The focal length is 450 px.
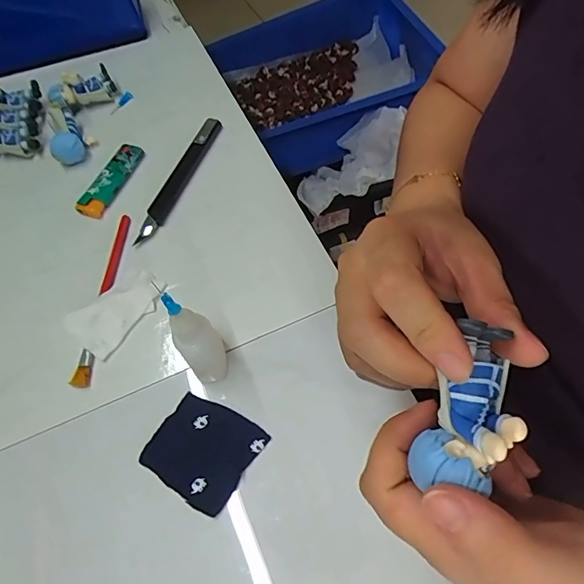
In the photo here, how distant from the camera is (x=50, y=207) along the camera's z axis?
385mm

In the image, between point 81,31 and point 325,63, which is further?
point 325,63

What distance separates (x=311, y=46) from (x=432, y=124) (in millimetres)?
956

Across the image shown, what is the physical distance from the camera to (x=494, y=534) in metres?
0.129

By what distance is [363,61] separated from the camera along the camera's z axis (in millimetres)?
1108

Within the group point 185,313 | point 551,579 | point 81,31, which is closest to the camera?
point 551,579

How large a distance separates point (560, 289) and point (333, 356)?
0.471ft

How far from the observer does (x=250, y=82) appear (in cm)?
113.3

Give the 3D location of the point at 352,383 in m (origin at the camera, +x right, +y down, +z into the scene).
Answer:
(0.039, 0.059, 0.289)

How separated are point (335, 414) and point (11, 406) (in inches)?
8.57

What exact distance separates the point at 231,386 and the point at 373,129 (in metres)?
0.709

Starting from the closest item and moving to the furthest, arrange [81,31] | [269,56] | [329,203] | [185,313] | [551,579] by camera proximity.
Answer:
[551,579], [185,313], [81,31], [329,203], [269,56]

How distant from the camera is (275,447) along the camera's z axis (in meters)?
0.273

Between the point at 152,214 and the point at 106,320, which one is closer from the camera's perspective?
the point at 106,320

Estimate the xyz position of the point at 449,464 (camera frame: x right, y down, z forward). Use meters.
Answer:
(0.051, 0.055, 0.144)

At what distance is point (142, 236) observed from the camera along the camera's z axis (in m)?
0.358

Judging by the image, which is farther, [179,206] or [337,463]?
[179,206]

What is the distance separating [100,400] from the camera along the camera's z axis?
0.298 meters

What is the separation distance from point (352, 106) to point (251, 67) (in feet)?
1.331

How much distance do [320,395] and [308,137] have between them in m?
0.678

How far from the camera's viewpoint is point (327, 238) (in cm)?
100.7

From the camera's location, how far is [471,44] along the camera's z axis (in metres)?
0.306

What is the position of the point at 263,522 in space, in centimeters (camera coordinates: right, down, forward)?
(-1.6, 12.8, 25.1)
